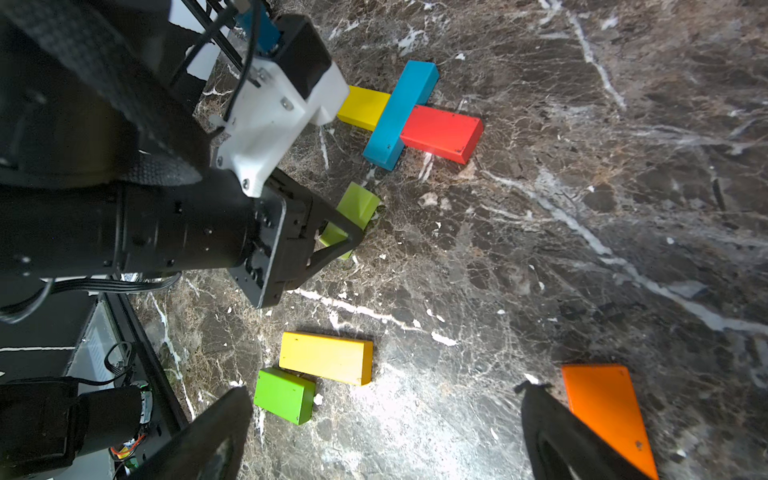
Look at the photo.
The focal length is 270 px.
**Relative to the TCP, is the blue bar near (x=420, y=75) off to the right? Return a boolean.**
true

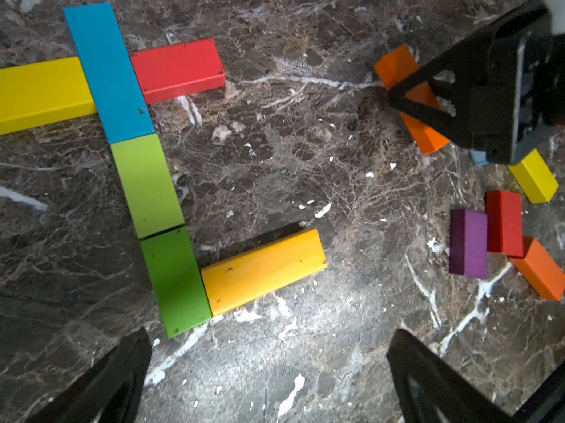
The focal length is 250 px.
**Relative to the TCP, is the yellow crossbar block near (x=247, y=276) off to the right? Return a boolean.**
false

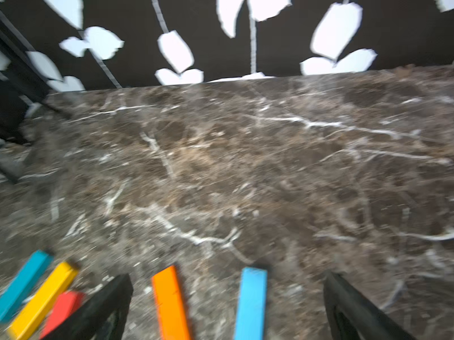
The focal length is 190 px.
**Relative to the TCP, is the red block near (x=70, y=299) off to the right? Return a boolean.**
false

